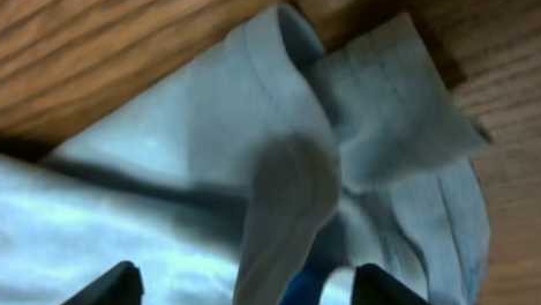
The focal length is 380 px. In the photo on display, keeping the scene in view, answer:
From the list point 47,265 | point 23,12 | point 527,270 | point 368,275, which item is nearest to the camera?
point 368,275

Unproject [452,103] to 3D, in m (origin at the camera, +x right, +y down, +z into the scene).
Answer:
(0.043, -0.012, 0.091)

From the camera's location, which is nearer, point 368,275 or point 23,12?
point 368,275

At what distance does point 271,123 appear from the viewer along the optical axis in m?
0.106

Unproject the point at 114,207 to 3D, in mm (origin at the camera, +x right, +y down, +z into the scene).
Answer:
(-60, 21, 140)

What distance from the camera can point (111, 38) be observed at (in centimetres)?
10.9

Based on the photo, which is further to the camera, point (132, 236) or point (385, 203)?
point (132, 236)

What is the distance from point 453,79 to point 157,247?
117 mm

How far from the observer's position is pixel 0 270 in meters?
0.198

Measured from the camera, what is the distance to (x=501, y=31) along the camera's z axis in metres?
0.087

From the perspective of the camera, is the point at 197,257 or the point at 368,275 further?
the point at 197,257

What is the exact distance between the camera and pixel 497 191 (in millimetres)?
116

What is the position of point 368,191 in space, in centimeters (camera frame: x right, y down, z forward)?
(2.9, 1.2, 11.4)

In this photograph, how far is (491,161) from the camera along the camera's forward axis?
0.110 meters

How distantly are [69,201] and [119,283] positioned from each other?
0.264ft

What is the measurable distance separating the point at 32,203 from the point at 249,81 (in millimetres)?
113

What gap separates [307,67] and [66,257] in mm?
146

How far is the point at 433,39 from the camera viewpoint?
91mm

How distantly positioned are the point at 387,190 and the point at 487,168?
0.093 feet

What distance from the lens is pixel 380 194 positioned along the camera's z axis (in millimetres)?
118

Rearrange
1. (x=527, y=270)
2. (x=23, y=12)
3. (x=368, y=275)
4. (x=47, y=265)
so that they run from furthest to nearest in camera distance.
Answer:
(x=47, y=265) → (x=527, y=270) → (x=23, y=12) → (x=368, y=275)

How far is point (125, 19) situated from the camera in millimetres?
104

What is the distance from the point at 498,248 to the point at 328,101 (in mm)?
83
